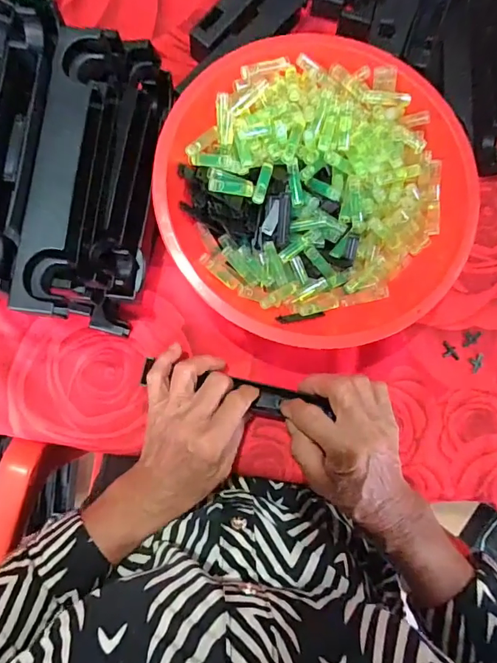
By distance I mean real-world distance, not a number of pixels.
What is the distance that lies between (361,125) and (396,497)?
30.1 cm

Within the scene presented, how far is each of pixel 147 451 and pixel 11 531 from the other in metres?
0.16

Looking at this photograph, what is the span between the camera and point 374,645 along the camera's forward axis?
0.23 metres

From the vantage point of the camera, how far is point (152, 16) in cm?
43.5

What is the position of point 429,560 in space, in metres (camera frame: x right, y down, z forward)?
(0.137, 0.173, 0.336)

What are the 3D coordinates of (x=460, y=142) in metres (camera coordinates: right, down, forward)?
(0.169, -0.151, 0.357)

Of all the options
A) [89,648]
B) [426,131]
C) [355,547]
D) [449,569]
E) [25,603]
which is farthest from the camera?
[355,547]

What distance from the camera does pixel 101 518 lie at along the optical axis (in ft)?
1.09

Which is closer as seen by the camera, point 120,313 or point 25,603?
point 25,603

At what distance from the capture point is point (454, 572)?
0.34 metres

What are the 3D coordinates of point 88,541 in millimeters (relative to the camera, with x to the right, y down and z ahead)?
(-117, 153, 323)

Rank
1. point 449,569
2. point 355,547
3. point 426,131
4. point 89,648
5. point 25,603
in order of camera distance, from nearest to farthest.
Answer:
1. point 89,648
2. point 25,603
3. point 449,569
4. point 426,131
5. point 355,547

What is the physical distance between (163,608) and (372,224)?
31.4 cm

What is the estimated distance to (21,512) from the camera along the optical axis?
398 millimetres

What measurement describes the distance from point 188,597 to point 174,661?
0.129 ft

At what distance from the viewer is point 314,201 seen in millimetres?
377

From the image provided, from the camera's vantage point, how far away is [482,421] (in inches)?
16.06

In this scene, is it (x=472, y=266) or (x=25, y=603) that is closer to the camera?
(x=25, y=603)

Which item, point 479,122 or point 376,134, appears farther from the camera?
point 479,122

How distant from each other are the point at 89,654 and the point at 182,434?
0.465 feet

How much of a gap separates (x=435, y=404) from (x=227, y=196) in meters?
0.26

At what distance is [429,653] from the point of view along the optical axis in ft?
0.77

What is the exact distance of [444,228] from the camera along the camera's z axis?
366 millimetres
